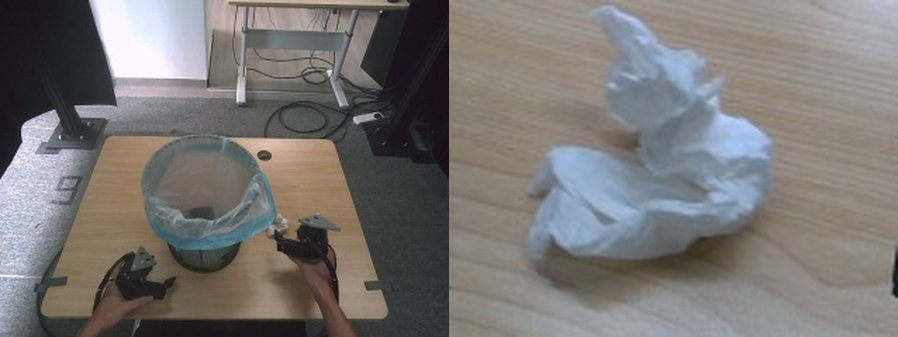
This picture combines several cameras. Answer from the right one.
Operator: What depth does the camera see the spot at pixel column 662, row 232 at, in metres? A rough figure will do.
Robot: 0.15
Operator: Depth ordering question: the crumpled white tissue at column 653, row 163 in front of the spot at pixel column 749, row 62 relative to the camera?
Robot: Yes
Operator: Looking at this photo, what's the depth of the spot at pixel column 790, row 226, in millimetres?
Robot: 169
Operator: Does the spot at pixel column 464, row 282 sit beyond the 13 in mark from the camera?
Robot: No
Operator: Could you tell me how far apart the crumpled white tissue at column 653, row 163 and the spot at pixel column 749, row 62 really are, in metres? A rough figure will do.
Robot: 0.07
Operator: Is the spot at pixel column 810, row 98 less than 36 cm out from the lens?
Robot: Yes
